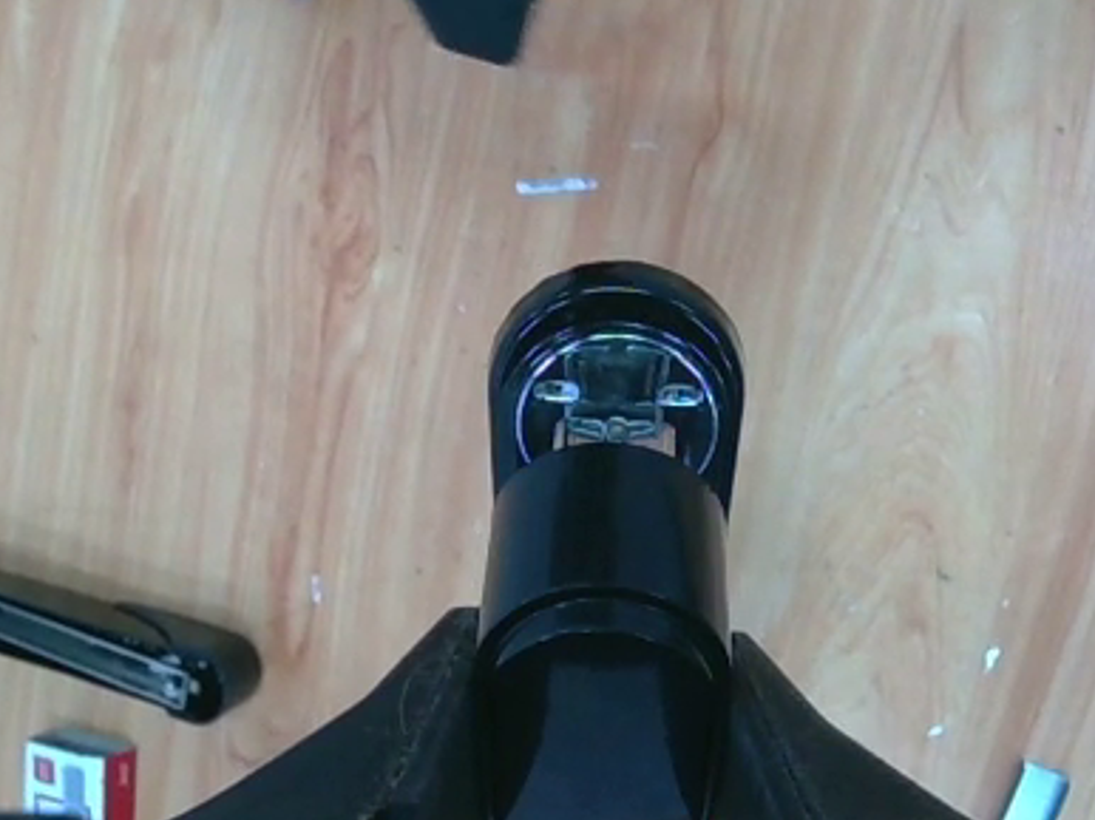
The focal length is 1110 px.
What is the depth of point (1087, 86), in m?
0.28
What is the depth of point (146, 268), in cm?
39.2
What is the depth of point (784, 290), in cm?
31.6
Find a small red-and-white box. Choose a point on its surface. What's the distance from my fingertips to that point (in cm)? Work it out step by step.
Where the fingertips would meet: pixel (602, 644), depth ≈ 14.9 cm
Small red-and-white box: pixel (75, 767), depth ≈ 40.2 cm
Forward = object depth - fingertip depth = 40.2 - 14.9 = 25.3 cm
Right of the fingertips ≈ -19.4 cm
Down from the fingertips ≈ 7.7 cm
Straight-line distance = √(forward² + right² + down²) = √(25.3² + (-19.4)² + 7.7²) = 32.8 cm
